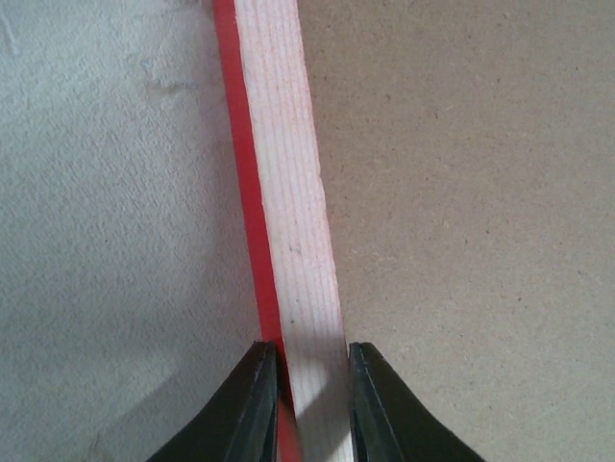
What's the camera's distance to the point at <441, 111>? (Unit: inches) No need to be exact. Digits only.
5
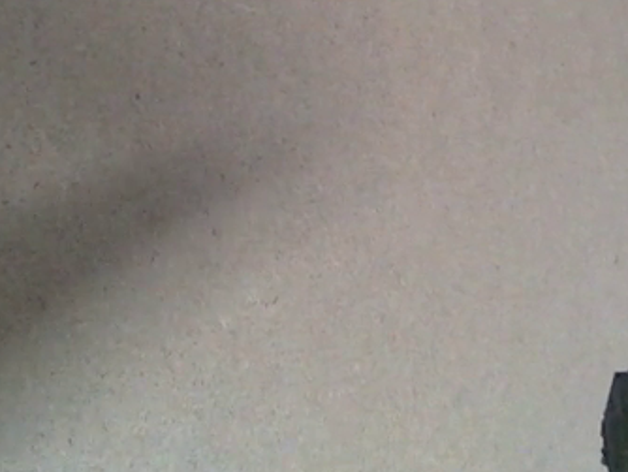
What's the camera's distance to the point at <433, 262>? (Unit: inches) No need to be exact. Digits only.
7
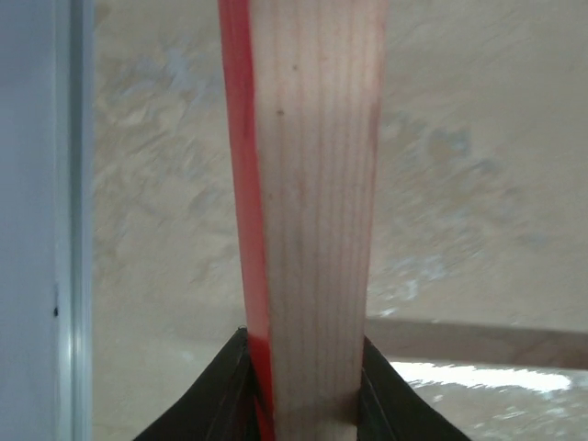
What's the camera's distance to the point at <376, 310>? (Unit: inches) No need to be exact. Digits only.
9
